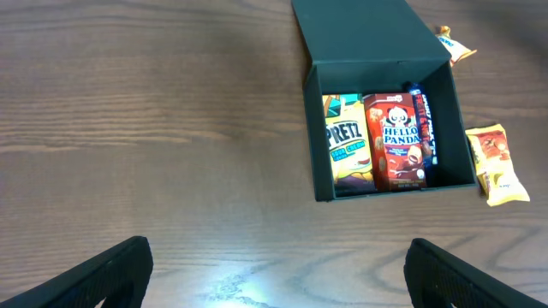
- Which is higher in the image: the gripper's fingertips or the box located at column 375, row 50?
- In the image, the box located at column 375, row 50 appears higher than the gripper's fingertips.
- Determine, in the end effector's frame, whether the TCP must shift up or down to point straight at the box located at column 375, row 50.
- It's up.
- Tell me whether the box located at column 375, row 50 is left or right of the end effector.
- Hmm, right.
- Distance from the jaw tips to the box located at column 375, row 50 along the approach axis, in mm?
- The box located at column 375, row 50: 343 millimeters.
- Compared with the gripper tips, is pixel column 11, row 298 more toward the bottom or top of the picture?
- Pixel column 11, row 298 is closer to the bottom edge than the gripper tips.
